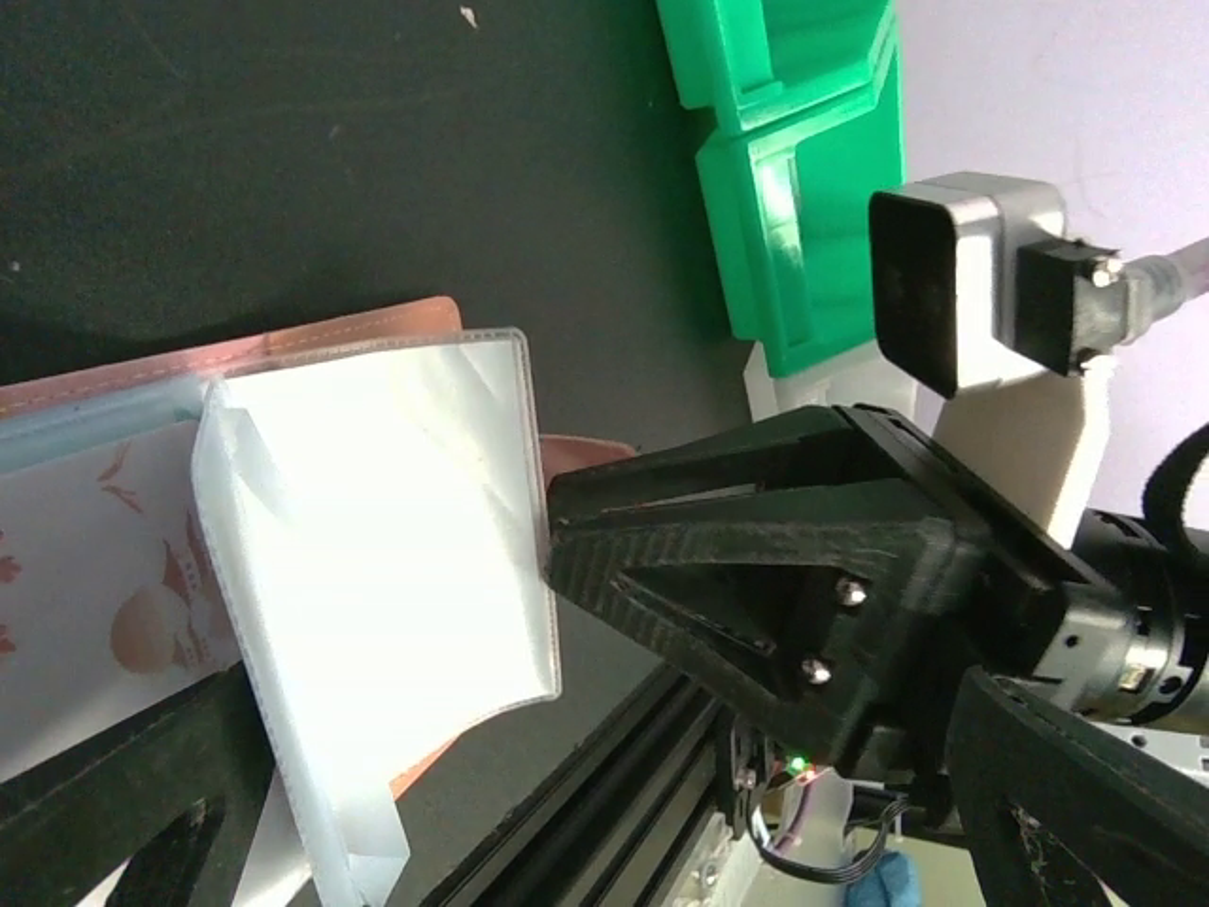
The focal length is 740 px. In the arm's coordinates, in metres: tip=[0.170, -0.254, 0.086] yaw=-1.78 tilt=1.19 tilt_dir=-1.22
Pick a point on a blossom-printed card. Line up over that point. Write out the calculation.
Blossom-printed card: pixel (110, 575)
Spot straight below the gripper: (211, 657)
Offset right in the picture ≈ -0.022 m
Offset up in the picture ≈ 0.016 m
Picture right, in the arm's axes = (cos(yaw), sin(yaw)) = (cos(-1.78), sin(-1.78)) = (-0.208, -0.978)
Picture up, in the arm's axes = (-sin(yaw), cos(yaw)) = (0.978, -0.208)
Move = offset right × picture right + offset up × picture up = -0.022 × (-0.208, -0.978) + 0.016 × (0.978, -0.208) = (0.020, 0.018) m
New position = tip + move = (0.170, -0.254) + (0.020, 0.018) = (0.190, -0.236) m
Length of the move = √(0.020² + 0.018²) = 0.027 m
Lined up already (within 0.02 m)? 0.027 ≥ 0.02, so no
